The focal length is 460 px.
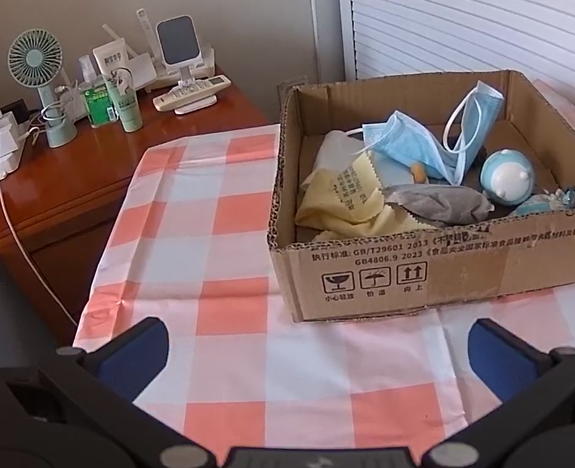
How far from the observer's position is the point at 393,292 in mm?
306

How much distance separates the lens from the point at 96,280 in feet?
1.32

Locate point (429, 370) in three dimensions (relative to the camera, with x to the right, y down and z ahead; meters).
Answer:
(0.093, 0.091, 0.286)

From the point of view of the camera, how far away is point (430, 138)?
370 millimetres

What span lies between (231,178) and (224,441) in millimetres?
283

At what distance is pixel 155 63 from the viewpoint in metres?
0.87

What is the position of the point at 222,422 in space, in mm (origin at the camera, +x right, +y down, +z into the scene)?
(-44, 124, 284)

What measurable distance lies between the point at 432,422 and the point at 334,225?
0.17 meters

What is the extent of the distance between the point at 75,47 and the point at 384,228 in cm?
82.4

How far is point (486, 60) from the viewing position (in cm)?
65.4

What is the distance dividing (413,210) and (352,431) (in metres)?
0.17

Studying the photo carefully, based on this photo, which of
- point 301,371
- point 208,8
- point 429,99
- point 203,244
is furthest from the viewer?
point 208,8

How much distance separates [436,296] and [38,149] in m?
0.74

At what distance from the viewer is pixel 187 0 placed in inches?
34.93

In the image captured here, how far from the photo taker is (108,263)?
0.41 m

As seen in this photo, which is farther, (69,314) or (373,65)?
(373,65)

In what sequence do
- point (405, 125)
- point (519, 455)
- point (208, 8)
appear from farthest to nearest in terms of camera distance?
point (208, 8), point (405, 125), point (519, 455)

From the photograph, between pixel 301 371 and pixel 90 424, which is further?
pixel 301 371

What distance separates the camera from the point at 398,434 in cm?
25.8

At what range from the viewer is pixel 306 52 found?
107.6cm

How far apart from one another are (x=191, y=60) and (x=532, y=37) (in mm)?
547

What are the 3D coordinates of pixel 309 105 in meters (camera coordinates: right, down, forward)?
(0.023, -0.136, 0.476)

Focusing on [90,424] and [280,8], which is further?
[280,8]
